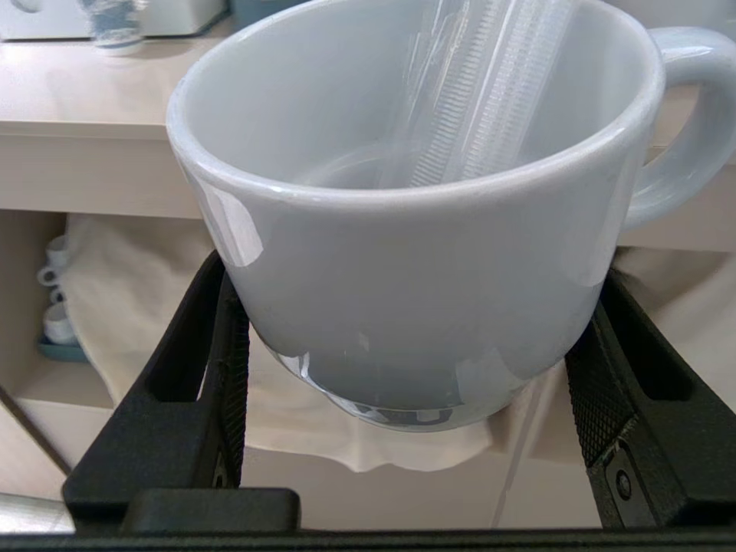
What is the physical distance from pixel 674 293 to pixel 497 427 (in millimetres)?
293

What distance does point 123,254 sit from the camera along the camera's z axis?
2.589 ft

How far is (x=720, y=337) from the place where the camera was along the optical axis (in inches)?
24.54

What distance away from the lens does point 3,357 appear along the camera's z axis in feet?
2.61

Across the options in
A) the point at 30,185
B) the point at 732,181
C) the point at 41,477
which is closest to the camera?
the point at 732,181

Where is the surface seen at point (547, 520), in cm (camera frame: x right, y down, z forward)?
(29.2, 40.1, 81.9)

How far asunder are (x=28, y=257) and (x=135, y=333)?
242 mm

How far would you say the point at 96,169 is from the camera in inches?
18.83

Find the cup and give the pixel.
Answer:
(405, 231)

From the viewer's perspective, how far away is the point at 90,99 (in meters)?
0.48

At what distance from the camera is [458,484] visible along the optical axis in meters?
0.79

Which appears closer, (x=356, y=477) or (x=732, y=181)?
(x=732, y=181)

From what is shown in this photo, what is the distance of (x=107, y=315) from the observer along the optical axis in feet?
2.58

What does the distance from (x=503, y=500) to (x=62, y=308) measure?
2.655 feet

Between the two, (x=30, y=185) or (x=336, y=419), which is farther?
(x=336, y=419)

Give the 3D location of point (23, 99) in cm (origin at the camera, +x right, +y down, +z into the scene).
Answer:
(-34.4, -17.6, 49.1)

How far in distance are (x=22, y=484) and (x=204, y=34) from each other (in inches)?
38.79

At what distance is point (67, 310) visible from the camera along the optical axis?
79.5 centimetres
